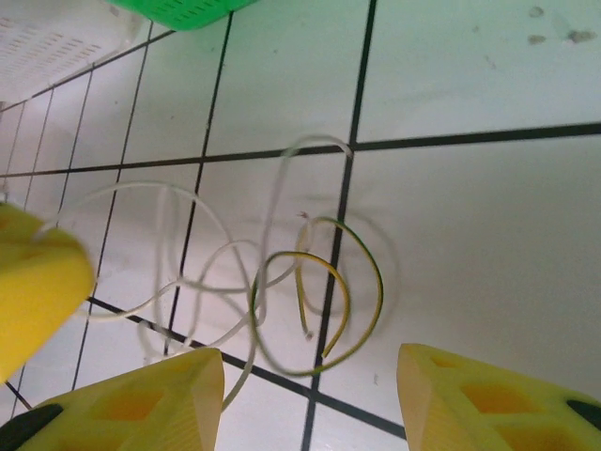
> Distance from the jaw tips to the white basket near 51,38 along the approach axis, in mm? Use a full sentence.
Along where the gripper points, the separation between its tips and the white basket near 51,38 is 242 mm.
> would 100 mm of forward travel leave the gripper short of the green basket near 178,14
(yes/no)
Yes.
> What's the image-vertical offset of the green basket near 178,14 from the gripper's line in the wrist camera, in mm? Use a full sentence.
In the gripper's frame, the green basket near 178,14 sits relative to its pointing line, up or down, at 89 mm up.
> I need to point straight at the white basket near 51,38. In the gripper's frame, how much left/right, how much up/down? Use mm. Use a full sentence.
Aligning the claw with the white basket near 51,38 in gripper coordinates takes 190 mm to the left and 78 mm up.
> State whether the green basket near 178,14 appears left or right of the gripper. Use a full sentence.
Relative to the gripper, the green basket near 178,14 is on the left.
